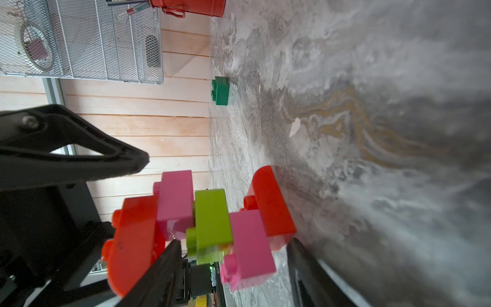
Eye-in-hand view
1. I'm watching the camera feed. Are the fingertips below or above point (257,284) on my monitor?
above
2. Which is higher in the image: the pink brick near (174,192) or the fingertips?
the pink brick near (174,192)
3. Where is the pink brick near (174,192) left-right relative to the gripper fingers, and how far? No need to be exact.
left 4 centimetres
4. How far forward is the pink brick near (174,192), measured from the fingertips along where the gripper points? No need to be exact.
approx. 2 centimetres
